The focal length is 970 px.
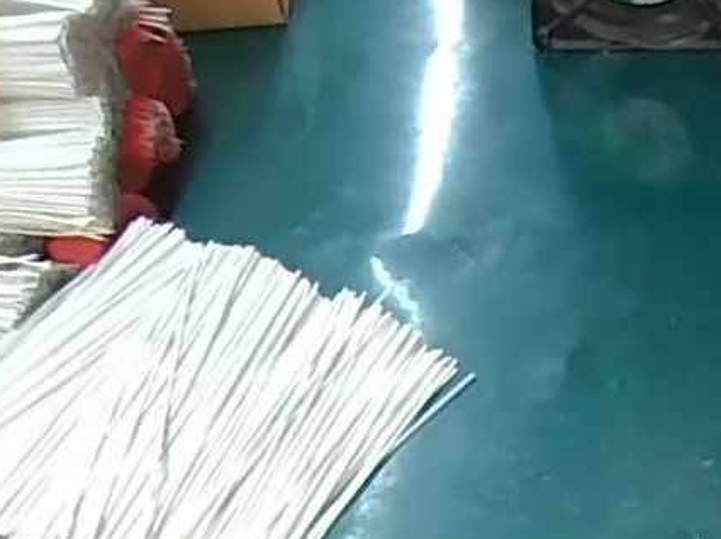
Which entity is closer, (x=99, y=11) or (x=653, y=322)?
(x=653, y=322)

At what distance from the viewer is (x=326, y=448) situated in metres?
0.347

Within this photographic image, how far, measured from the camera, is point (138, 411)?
34.4 cm

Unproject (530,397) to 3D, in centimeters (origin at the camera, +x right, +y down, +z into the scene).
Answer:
(6.2, 4.7, 35.8)

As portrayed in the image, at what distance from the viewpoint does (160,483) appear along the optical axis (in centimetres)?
32.9

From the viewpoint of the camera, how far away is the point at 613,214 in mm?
441

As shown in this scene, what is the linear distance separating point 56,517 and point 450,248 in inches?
7.63

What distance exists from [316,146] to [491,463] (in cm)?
21.8

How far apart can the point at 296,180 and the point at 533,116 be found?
0.131 metres

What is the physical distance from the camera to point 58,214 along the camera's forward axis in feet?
1.308

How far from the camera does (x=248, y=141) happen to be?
51.0cm

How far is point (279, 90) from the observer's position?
0.547m

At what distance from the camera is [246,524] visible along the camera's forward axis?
12.84 inches

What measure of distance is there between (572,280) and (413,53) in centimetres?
21.0

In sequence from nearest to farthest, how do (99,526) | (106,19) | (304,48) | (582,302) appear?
(99,526) → (582,302) → (106,19) → (304,48)

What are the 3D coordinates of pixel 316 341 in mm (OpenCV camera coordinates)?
(-17, 27, 377)

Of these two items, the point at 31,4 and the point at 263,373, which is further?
the point at 31,4

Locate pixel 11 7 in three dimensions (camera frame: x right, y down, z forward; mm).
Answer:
(-156, -117, 429)

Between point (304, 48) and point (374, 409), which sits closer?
point (374, 409)

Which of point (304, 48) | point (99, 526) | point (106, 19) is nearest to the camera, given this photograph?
point (99, 526)

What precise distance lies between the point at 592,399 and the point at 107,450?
17.2 cm

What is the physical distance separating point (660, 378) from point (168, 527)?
181 mm

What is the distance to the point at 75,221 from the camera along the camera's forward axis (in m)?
0.397
